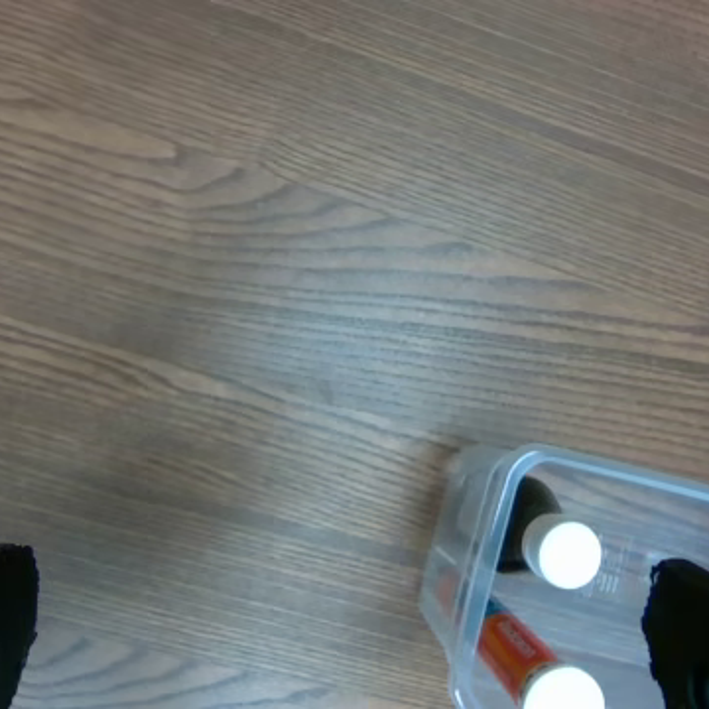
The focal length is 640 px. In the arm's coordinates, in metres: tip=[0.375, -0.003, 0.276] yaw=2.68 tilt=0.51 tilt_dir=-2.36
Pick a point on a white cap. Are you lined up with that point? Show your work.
White cap: pixel (562, 548)
Where the gripper would land: (249, 427)
Error right in the image ≈ 0.131 m
Error up in the image ≈ -0.044 m
Image right, in the arm's axes = (cos(yaw), sin(yaw)) = (cos(2.68), sin(2.68)) = (-0.895, 0.445)
Image up, in the arm's axes = (-sin(yaw), cos(yaw)) = (-0.445, -0.895)
Move = error right × image right + error up × image up = 0.131 × (-0.895, 0.445) + (-0.044) × (-0.445, -0.895) = (-0.098, 0.098) m
New position = tip + move = (0.375, -0.003) + (-0.098, 0.098) = (0.277, 0.095) m
Distance to move = √((-0.098)² + 0.098²) = 0.139 m
Lined up (within 0.02 m)? 0.139 ≥ 0.02, so no
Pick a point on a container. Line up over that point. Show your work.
Container: pixel (658, 515)
Where the gripper would land: (249, 427)
Error right in the image ≈ 0.266 m
Error up in the image ≈ -0.059 m
Image right, in the arm's axes = (cos(yaw), sin(yaw)) = (cos(2.68), sin(2.68)) = (-0.895, 0.445)
Image up, in the arm's axes = (-sin(yaw), cos(yaw)) = (-0.445, -0.895)
Move = error right × image right + error up × image up = 0.266 × (-0.895, 0.445) + (-0.059) × (-0.445, -0.895) = (-0.212, 0.171) m
New position = tip + move = (0.375, -0.003) + (-0.212, 0.171) = (0.163, 0.168) m
Distance to move = √((-0.212)² + 0.171²) = 0.272 m
Lined up to begin with (within 0.02 m)? 0.272 ≥ 0.02, so no
